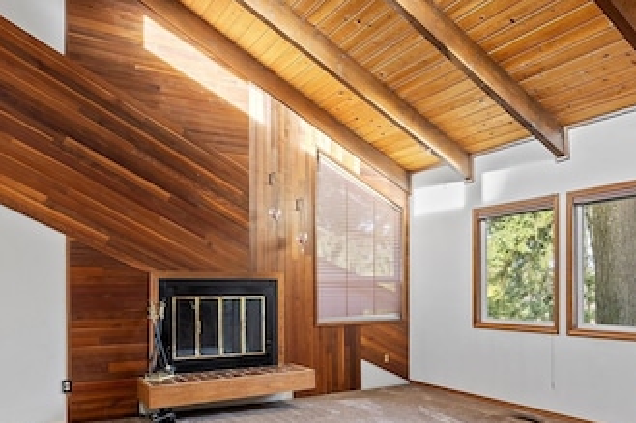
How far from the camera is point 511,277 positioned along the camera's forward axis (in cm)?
554

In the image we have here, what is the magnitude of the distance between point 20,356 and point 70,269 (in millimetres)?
767

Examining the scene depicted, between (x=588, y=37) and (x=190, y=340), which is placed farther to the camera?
(x=190, y=340)

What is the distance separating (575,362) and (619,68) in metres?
2.29

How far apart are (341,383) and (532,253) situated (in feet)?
7.78

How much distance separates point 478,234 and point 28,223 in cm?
395

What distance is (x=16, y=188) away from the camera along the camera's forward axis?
5.03 metres

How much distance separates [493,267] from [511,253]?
0.89ft

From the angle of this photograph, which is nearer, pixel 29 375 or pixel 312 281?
pixel 29 375

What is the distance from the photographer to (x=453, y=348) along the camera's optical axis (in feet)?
19.7

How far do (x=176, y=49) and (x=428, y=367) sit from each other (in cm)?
402

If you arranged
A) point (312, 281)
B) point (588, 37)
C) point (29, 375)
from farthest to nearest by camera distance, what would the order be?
point (312, 281) → point (29, 375) → point (588, 37)

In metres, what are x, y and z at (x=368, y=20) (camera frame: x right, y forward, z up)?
(0.41, 4.76, 1.44)

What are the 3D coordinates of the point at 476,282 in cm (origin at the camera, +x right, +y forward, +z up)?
(159, 581, -72)

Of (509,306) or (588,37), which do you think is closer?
(588,37)

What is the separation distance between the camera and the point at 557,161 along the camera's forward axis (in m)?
4.99

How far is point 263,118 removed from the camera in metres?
6.03

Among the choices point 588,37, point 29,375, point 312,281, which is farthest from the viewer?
point 312,281

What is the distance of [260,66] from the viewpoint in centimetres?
605

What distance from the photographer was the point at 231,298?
5.66m

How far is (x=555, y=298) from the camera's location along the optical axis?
16.0ft

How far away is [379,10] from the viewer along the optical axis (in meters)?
4.61

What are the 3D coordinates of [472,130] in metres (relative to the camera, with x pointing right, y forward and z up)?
(1.46, 5.57, 0.74)
